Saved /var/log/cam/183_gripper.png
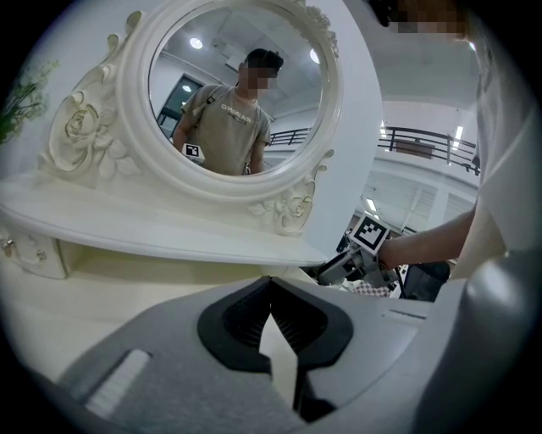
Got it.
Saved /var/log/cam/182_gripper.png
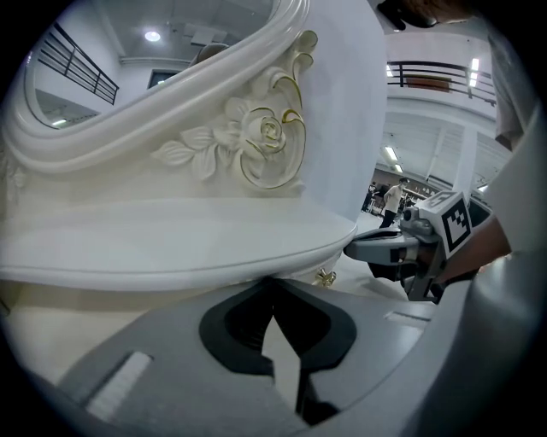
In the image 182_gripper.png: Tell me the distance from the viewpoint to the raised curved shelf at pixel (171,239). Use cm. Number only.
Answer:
9.7
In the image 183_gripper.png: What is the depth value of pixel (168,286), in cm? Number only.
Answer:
15.8
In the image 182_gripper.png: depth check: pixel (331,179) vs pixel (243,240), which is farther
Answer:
pixel (331,179)
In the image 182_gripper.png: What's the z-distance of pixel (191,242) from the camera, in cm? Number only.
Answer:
9.9
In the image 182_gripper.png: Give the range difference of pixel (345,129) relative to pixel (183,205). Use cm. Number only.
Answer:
14.4
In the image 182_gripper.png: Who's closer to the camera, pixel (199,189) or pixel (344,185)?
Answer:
pixel (199,189)
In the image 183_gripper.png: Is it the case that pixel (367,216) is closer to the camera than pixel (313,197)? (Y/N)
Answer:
Y
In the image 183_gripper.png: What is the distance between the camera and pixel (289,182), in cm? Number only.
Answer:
32.2
